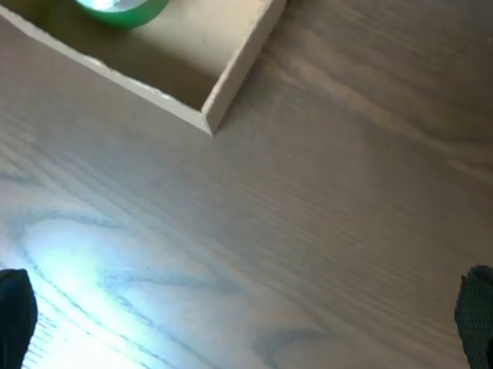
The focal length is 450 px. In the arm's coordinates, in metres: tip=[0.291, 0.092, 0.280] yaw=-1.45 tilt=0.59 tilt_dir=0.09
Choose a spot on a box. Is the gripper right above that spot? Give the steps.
Box: at (181, 59)
Going straight down, the gripper lands at: (236, 232)
Error right in the picture ≈ -0.051 m
Error up in the picture ≈ 0.151 m
Picture right, in the arm's axes = (cos(yaw), sin(yaw)) = (cos(-1.45), sin(-1.45)) = (0.121, -0.993)
Picture up, in the arm's axes = (-sin(yaw), cos(yaw)) = (0.993, 0.121)
Move = error right × picture right + error up × picture up = -0.051 × (0.121, -0.993) + 0.151 × (0.993, 0.121) = (0.144, 0.069) m
Target = tip + move = (0.291, 0.092) + (0.144, 0.069) = (0.435, 0.161) m
Distance to move = √(0.144² + 0.069²) = 0.160 m
Lined up (within 0.02 m)? 0.160 ≥ 0.02, so no
